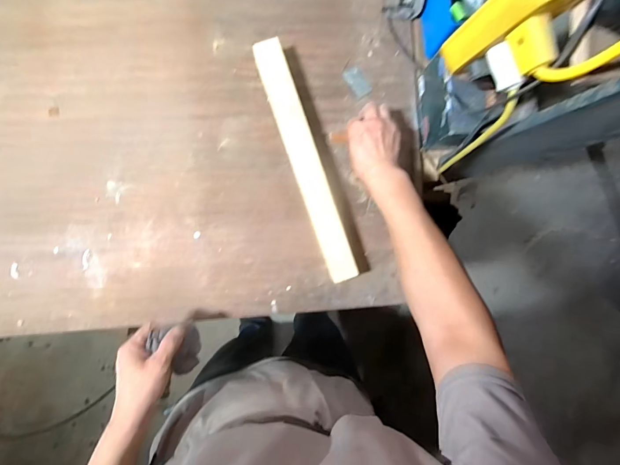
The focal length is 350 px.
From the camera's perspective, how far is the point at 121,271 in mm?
590

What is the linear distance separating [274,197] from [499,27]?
0.390 meters

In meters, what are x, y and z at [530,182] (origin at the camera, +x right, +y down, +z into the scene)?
(0.959, -0.219, 1.521)

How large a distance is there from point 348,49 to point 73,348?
156.0 cm

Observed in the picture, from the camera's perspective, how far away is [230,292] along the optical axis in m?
0.597

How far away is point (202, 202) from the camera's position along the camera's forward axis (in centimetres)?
58.9

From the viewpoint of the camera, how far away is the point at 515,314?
1.568 m

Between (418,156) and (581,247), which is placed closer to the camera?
(418,156)

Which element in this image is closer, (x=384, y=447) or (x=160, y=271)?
(x=384, y=447)

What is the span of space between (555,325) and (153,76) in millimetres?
1827

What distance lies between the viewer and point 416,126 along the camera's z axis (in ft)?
2.033

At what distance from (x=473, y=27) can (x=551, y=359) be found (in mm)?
1739

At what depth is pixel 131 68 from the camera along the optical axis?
58.6 centimetres

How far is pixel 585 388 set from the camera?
5.223 feet

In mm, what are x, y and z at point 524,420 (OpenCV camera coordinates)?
(180, 157, 293)

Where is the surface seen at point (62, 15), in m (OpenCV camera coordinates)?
(-0.404, -0.354, 0.572)

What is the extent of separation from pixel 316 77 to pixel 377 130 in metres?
0.177

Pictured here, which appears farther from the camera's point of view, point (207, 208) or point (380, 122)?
point (207, 208)

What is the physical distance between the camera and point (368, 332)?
4.699 ft

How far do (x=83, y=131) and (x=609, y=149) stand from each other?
2.028 m

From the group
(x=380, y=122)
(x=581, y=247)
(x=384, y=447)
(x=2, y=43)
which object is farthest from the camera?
(x=581, y=247)

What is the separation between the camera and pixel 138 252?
589mm

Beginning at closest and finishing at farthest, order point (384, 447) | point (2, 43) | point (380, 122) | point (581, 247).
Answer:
1. point (384, 447)
2. point (380, 122)
3. point (2, 43)
4. point (581, 247)
